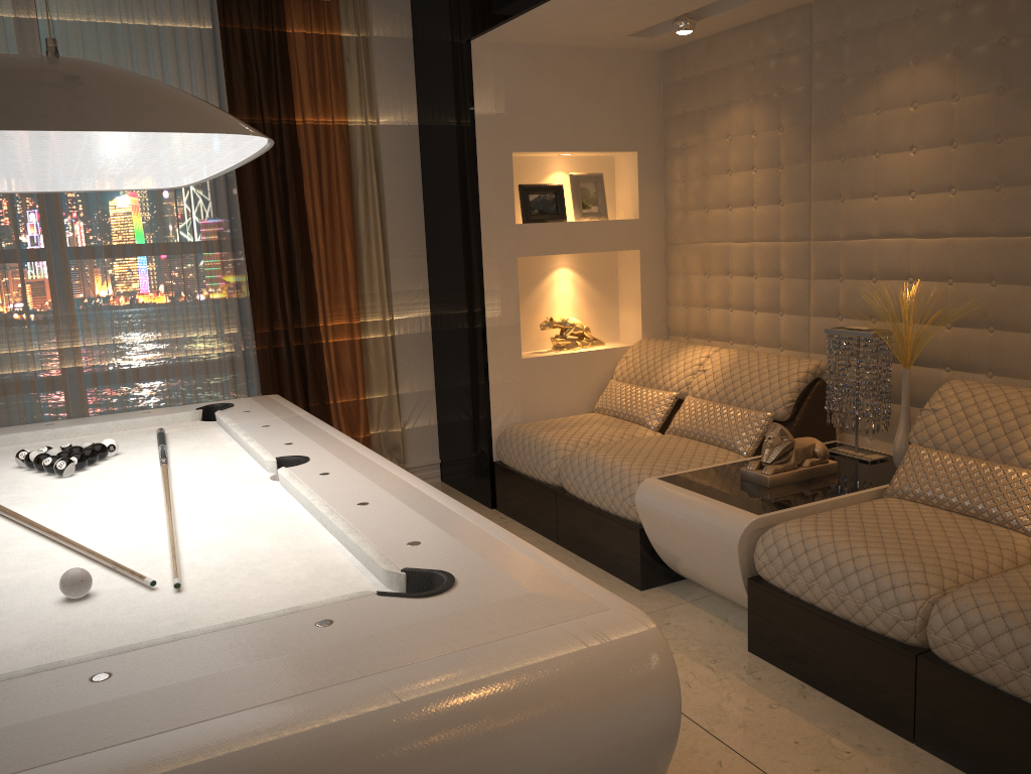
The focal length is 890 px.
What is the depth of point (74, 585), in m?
1.66
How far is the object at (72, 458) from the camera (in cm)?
276.6
